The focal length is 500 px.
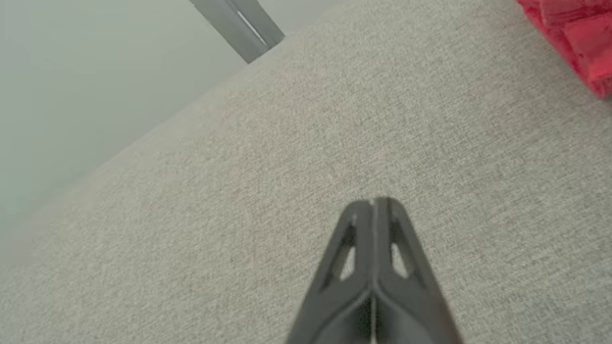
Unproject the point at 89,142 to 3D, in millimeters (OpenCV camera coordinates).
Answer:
(-331, -44, 807)

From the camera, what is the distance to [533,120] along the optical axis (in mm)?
201

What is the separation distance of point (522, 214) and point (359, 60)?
0.162 m

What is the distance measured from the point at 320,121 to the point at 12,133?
0.673 meters

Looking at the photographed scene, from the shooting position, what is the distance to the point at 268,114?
333mm

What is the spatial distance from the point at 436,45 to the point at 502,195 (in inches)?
4.50

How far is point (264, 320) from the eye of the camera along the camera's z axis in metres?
0.223

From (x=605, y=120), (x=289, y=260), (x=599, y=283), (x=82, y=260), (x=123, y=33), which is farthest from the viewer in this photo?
(x=123, y=33)

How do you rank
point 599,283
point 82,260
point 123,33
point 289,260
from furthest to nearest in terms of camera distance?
point 123,33, point 82,260, point 289,260, point 599,283

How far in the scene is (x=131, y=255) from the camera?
32.5cm

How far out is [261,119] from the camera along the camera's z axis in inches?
13.17

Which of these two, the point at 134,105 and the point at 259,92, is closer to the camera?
the point at 259,92

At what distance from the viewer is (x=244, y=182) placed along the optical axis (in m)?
0.298

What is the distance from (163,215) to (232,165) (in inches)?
2.22

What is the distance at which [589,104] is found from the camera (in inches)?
7.48

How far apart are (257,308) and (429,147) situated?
10.7 centimetres

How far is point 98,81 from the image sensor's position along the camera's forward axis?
2.440 feet

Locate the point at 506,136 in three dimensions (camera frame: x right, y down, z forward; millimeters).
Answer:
(84, -15, 204)

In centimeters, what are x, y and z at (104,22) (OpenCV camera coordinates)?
(-26.5, -19.7, 69.3)

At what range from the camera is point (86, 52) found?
2.353 feet

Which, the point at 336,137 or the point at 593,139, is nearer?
the point at 593,139

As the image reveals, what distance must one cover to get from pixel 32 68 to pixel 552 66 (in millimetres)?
713

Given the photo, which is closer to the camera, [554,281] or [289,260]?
[554,281]
